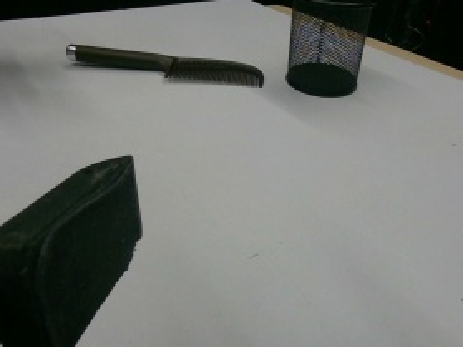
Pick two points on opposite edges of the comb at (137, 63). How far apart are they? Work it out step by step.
Actual size: about 21.5 cm
Edges: (67, 56), (262, 77)
Size in pixels = sqrt((262 - 67)^2 + (77 - 56)^2) = 196 px
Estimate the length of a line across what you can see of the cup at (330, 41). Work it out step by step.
Actual size: about 7.5 cm
Edges: (290, 38), (363, 44)
Size in pixels = sqrt((363 - 290)^2 + (44 - 38)^2) = 73 px
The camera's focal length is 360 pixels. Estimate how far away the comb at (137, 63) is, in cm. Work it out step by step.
Depth = focal length * actual size / size in pixels = 360 * 21.5 / 196 = 39.5 cm
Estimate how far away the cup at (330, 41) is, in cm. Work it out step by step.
Depth = focal length * actual size / size in pixels = 360 * 7.5 / 73 = 37.0 cm
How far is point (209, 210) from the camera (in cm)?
23.9
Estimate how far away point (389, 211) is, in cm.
25.1
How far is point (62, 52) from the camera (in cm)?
43.2
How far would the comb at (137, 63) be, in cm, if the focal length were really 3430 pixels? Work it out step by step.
Depth = focal length * actual size / size in pixels = 3430 * 21.5 / 196 = 376.2 cm
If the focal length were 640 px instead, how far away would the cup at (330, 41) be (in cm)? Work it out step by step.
Depth = focal length * actual size / size in pixels = 640 * 7.5 / 73 = 65.8 cm
